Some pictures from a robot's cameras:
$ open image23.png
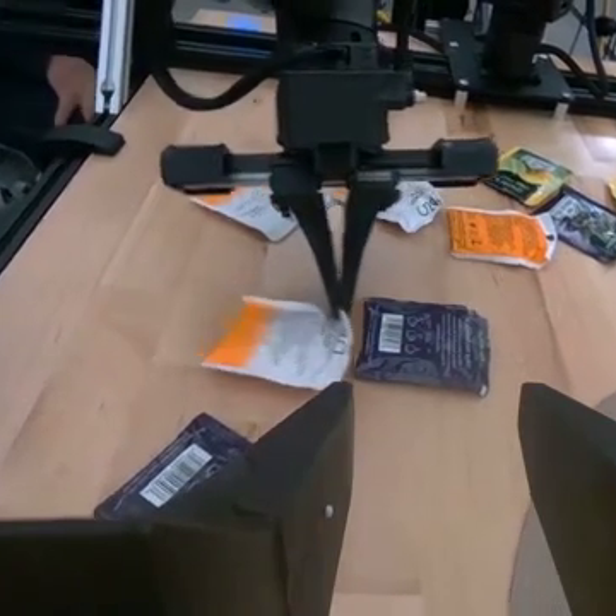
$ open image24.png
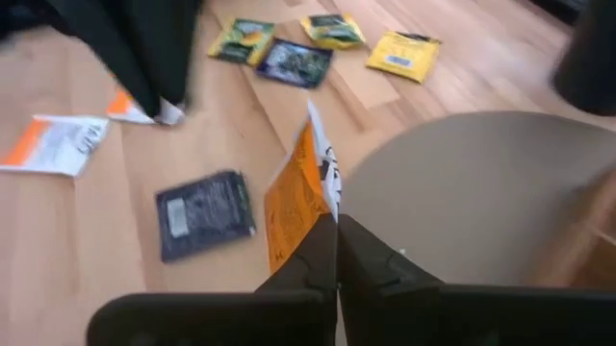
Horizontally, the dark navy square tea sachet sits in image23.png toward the right.
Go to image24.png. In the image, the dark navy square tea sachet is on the left.
